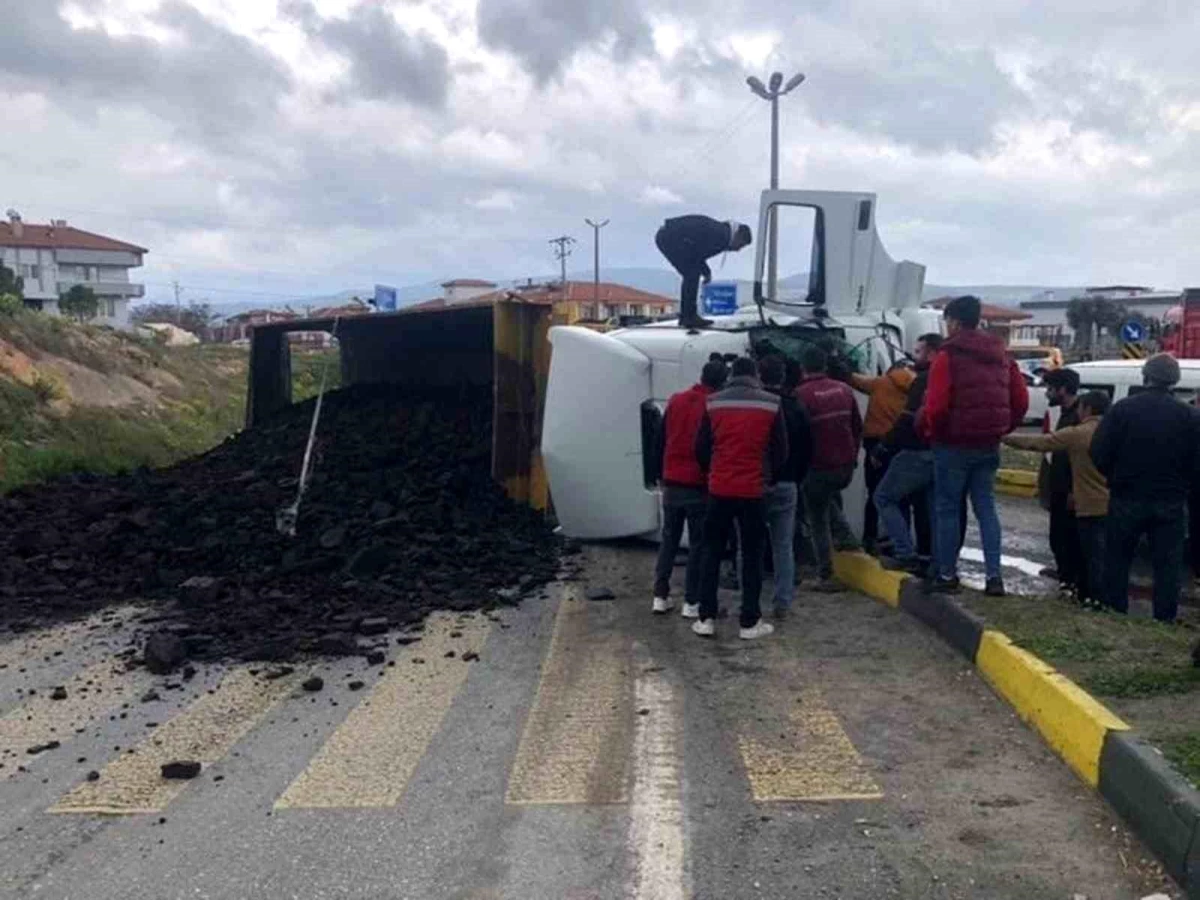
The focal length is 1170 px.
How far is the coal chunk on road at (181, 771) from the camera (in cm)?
514.8
